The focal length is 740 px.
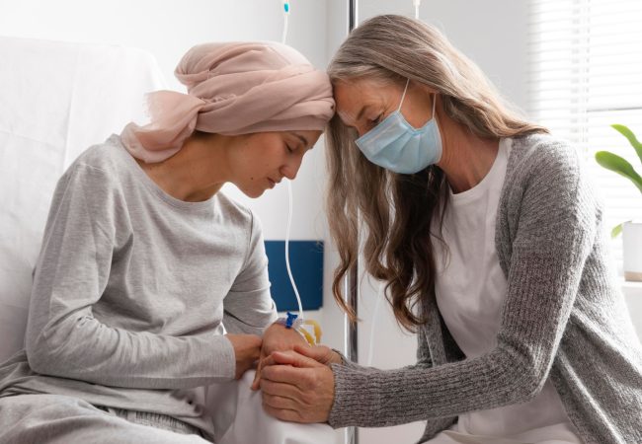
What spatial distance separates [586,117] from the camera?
248 centimetres

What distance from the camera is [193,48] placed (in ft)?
4.74

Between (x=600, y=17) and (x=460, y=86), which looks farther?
(x=600, y=17)

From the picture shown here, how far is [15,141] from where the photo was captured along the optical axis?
1.52 m

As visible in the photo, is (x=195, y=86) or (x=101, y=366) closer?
(x=101, y=366)

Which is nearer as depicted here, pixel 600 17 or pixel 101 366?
pixel 101 366

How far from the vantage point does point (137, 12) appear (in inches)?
88.9

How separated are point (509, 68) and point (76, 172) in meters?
1.74

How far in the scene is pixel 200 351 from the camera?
1286 millimetres

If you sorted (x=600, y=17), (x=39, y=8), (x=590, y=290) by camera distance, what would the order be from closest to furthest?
(x=590, y=290)
(x=39, y=8)
(x=600, y=17)

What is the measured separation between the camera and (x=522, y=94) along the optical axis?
254 centimetres

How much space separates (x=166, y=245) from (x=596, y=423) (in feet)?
2.65

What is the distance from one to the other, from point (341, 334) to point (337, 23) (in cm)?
117

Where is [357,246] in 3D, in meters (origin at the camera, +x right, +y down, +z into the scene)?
(0.08, 0.05, 1.68)

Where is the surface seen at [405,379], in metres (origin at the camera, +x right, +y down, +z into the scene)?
(0.15, 0.27, 1.28)

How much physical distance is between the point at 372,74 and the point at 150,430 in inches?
29.9

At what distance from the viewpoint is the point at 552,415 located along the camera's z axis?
4.46 ft

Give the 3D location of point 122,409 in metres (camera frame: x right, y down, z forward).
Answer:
(-0.33, 0.31, 1.23)

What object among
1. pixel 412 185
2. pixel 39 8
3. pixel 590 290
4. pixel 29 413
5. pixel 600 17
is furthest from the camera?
pixel 600 17

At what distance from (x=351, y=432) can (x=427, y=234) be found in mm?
756

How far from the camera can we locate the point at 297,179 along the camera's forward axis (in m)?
2.77

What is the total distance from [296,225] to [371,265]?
109 cm

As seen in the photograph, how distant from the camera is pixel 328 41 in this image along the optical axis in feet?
9.25
